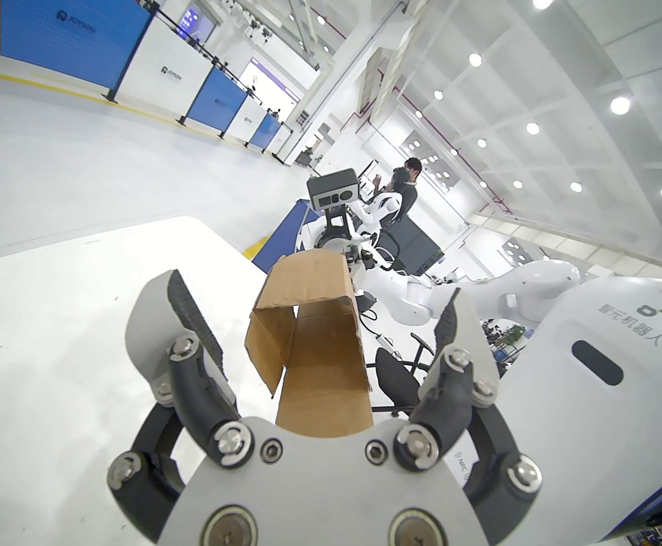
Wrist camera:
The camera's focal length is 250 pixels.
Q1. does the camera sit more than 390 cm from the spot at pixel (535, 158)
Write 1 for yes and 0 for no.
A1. 1

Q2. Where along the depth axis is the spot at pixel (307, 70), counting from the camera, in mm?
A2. 5744 mm

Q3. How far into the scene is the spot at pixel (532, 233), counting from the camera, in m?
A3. 6.104 m

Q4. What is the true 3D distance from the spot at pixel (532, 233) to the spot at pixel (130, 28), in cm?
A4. 838.8 cm

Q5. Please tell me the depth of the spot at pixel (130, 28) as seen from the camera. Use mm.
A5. 2170 mm

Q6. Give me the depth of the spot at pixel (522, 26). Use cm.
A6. 352.6 cm

